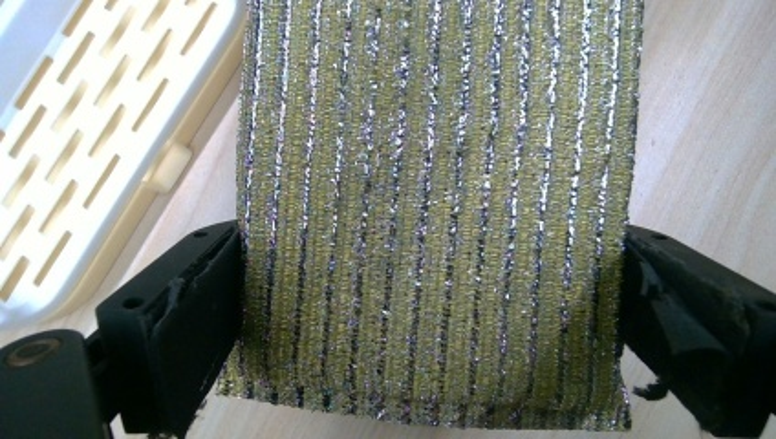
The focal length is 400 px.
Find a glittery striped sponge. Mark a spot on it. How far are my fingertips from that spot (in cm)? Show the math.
Where the fingertips would meet: at (424, 242), depth ≈ 11.2 cm
Glittery striped sponge: at (431, 211), depth ≈ 7.8 cm
Ahead = object depth − fingertip depth = 7.8 − 11.2 = -3.4 cm
Right of the fingertips ≈ -0.2 cm
Down from the fingertips ≈ -0.8 cm
Straight-line distance = √(ahead² + right² + down²) = √((-3.4)² + (-0.2)² + (-0.8)²) = 3.5 cm
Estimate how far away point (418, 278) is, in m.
0.079
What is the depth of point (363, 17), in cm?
7.8
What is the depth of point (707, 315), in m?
0.061
